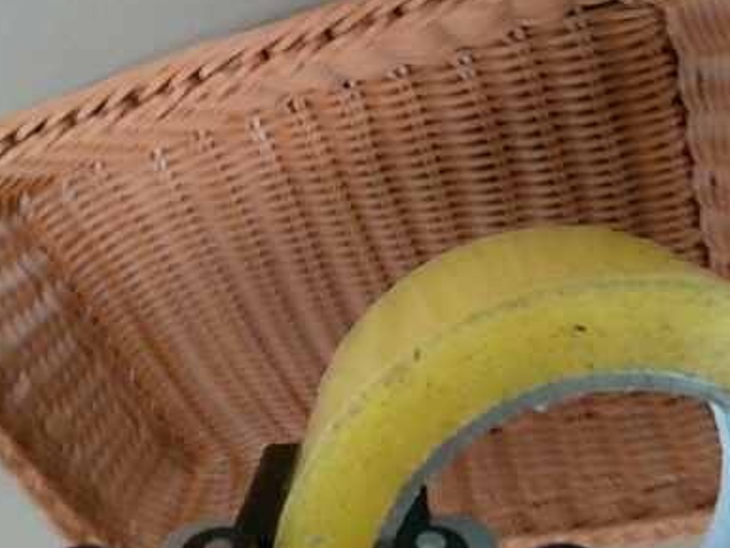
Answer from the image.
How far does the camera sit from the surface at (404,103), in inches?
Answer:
approx. 10.8 in
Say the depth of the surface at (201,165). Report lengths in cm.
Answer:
approx. 30.0 cm
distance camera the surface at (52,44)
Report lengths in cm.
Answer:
approx. 28.3 cm
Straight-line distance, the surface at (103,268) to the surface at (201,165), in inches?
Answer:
approx. 3.0 in
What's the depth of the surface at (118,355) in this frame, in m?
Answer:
approx. 0.364 m
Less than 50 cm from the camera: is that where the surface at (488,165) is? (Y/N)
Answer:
Y
